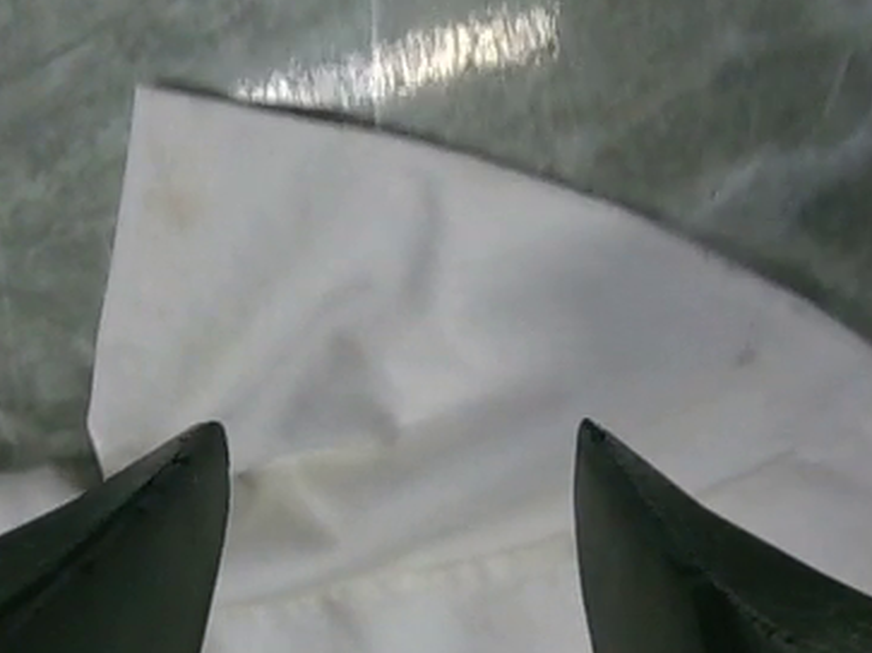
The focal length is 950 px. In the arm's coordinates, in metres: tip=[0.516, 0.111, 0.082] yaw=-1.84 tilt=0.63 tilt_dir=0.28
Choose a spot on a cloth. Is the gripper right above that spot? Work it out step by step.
Cloth: pixel (402, 318)
Going straight down, the gripper lands at: (511, 322)
Offset right in the image ~ -0.024 m
Offset up in the image ~ -0.002 m
Image right, in the arm's axes = (cos(yaw), sin(yaw)) = (cos(-1.84), sin(-1.84)) = (-0.266, -0.964)
Image up, in the arm's axes = (-sin(yaw), cos(yaw)) = (0.964, -0.266)
Move = offset right * image right + offset up * image up = -0.024 * (-0.266, -0.964) + (-0.002) * (0.964, -0.266) = (0.004, 0.024) m
New position = tip + move = (0.516, 0.111) + (0.004, 0.024) = (0.520, 0.135) m
Distance to move = sqrt(0.004**2 + 0.024**2) = 0.024 m
Lined up (within 0.02 m)? 0.024 >= 0.02, so no
